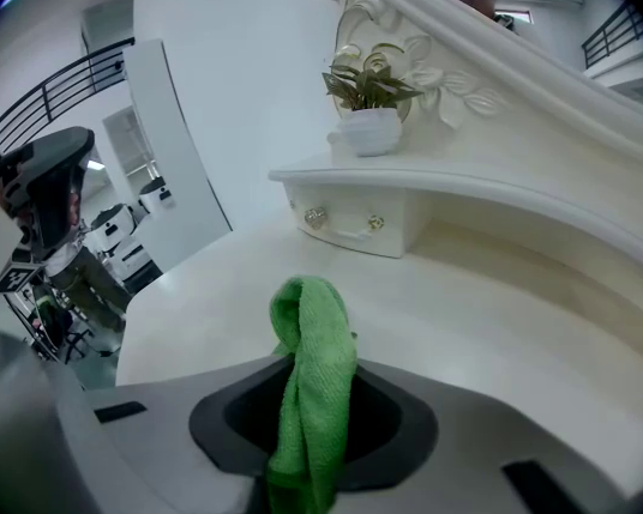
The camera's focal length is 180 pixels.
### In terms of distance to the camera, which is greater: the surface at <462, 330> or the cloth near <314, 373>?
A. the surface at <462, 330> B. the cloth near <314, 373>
A.

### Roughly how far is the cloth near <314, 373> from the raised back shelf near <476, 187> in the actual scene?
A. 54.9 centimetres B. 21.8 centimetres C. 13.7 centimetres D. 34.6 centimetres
C.

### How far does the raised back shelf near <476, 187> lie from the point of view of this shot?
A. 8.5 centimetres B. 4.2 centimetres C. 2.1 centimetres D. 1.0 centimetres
A.

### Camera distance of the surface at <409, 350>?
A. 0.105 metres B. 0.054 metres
A.

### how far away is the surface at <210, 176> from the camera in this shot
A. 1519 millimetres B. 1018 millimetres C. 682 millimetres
B.

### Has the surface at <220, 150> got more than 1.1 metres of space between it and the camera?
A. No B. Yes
A.

